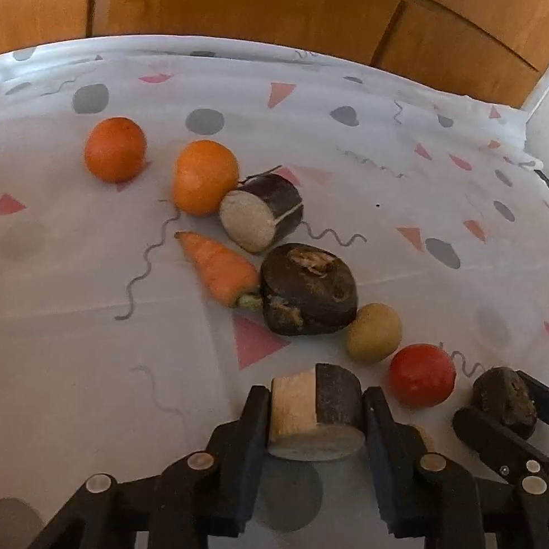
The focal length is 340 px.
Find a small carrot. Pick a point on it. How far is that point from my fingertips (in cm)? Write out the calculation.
Where the fingertips would meet: pixel (313, 394), depth ≈ 13.1 cm
Small carrot: pixel (228, 277), depth ≈ 13.9 cm
Forward = object depth − fingertip depth = 13.9 − 13.1 = 0.8 cm
Right of the fingertips ≈ -3.5 cm
Down from the fingertips ≈ -4.6 cm
Straight-line distance = √(forward² + right² + down²) = √(0.8² + (-3.5)² + (-4.6)²) = 5.8 cm
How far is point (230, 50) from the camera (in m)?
0.31
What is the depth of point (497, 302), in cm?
21.8
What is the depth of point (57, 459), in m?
0.09
